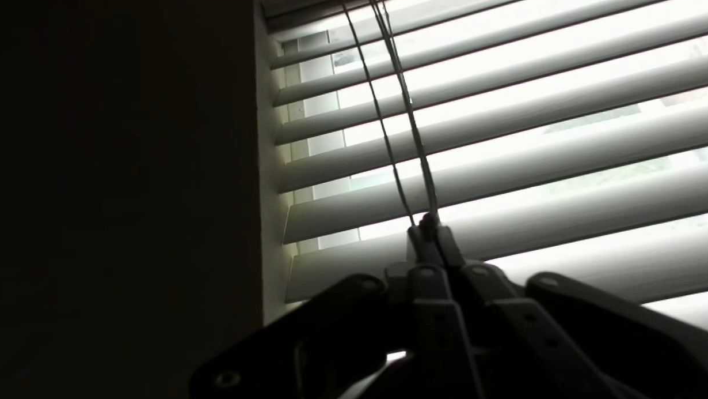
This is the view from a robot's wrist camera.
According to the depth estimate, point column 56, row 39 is 15.7 in from the camera.
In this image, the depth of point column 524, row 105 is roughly 12.5 in.
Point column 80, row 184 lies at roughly 12.2 in from the camera.
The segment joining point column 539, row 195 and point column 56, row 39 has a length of 17.6 in.
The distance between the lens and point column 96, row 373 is 9.7 in.
